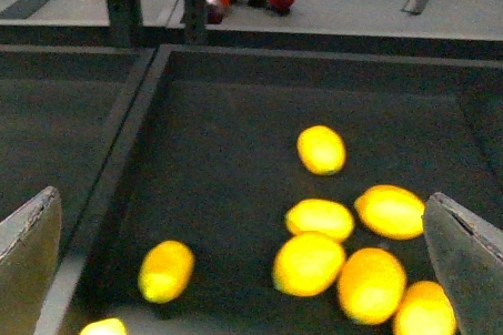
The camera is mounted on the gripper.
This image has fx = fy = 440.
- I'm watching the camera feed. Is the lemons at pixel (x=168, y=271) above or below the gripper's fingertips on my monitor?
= below
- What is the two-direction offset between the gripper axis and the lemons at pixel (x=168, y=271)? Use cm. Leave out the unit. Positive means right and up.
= (-5.2, -35.3)
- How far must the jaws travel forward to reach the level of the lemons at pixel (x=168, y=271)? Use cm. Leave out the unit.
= 27.3
